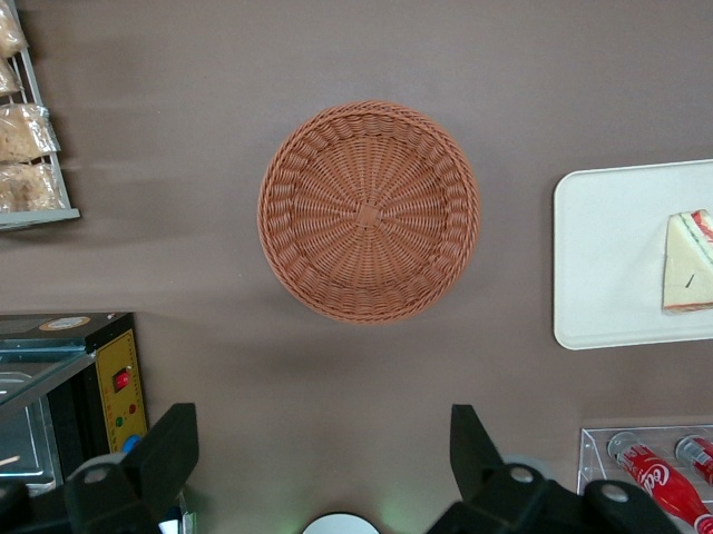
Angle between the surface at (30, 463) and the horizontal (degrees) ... 1
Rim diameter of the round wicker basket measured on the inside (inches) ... 10.9
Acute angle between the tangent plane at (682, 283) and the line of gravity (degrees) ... 86
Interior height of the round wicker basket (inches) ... 1.9
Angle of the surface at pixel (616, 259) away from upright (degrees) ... 90
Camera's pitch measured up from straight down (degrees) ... 11
